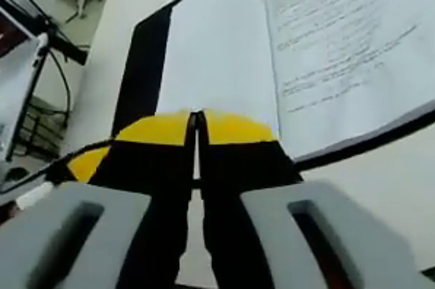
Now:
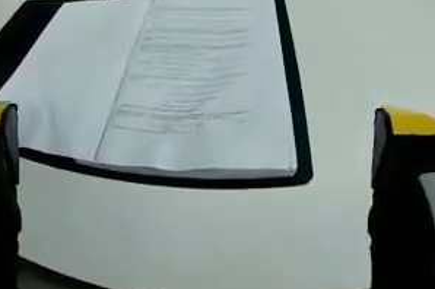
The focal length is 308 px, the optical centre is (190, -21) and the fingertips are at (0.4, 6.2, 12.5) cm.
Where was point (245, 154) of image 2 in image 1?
out of view
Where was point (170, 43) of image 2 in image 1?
out of view
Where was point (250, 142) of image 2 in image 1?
out of view
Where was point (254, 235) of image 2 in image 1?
out of view
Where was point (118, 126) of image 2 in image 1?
[293, 108]
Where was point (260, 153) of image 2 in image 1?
out of view
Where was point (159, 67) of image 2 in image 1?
[305, 21]
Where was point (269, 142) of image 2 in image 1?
out of view
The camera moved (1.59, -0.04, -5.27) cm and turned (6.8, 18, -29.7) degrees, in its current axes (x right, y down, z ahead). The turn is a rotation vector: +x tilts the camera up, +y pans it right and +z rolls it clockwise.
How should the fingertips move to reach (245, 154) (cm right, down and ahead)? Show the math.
In image 1: out of view, so can't triangulate
Depth by eye ≈ 23.5 cm
Right of the camera ≈ 4.8 cm
Down from the camera ≈ 15.3 cm
Offset = (right, down, depth) - fingertips = (4.8, 15.3, 23.5) - (0.4, 6.2, 12.5) = (4.4, 9.1, 11.0) cm
Between the fingers? no
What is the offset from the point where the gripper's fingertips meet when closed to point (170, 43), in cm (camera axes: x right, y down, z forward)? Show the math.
In image 1: out of view, so can't triangulate
Depth by eye ≈ 38.8 cm
Right of the camera ≈ -2.6 cm
Down from the camera ≈ 8.2 cm
Offset = (right, down, depth) - fingertips = (-2.6, 8.2, 38.8) - (0.4, 6.2, 12.5) = (-3.0, 2.0, 26.3) cm
Between the fingers? no
